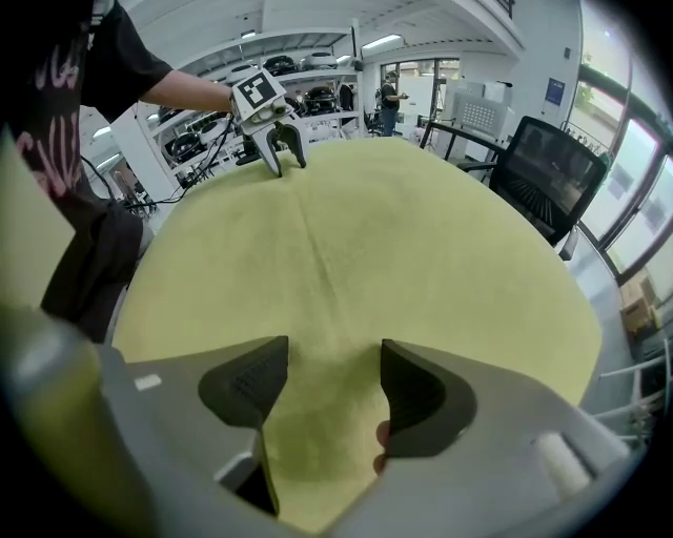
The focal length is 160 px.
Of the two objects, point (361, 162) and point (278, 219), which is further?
point (361, 162)

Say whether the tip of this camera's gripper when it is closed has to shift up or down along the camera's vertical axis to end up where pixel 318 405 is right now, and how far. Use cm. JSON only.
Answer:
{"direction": "down", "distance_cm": 4.5}

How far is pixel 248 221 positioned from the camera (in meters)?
0.216

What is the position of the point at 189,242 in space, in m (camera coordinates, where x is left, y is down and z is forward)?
(0.243, -0.034, 0.207)

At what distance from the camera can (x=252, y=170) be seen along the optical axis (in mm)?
351

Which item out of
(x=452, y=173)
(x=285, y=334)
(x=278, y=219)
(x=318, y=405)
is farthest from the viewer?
(x=452, y=173)

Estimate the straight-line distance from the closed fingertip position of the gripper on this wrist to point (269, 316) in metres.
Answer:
0.057

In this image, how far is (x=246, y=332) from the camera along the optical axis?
0.125m

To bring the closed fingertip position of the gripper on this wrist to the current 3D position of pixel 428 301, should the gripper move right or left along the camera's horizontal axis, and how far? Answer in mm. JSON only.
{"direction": "right", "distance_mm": 85}

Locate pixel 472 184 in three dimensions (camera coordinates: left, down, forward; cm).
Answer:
(-25.5, -14.8, 22.7)

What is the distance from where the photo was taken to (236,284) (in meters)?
0.153

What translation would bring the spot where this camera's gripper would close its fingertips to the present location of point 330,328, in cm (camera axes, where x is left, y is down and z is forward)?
(-0.2, -0.1, 1.4)

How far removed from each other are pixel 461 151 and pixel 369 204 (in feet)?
13.262

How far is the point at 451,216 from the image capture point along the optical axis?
0.180 metres

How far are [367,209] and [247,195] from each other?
0.226 meters

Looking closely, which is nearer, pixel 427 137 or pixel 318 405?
pixel 318 405

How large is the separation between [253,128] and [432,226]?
1.096ft

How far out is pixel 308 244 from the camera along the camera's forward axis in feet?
0.577

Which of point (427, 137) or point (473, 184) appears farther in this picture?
point (427, 137)

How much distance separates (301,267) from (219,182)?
0.409m

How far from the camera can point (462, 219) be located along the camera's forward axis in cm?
17.7

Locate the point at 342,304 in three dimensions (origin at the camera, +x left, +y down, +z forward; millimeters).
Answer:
(-5, 35, 131)

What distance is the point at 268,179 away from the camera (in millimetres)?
299

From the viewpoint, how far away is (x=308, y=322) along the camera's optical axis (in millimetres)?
125

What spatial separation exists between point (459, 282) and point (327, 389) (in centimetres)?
14.4

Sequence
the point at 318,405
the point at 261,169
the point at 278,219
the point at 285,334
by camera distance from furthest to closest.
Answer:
the point at 261,169
the point at 278,219
the point at 285,334
the point at 318,405

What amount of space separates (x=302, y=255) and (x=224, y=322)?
102 millimetres
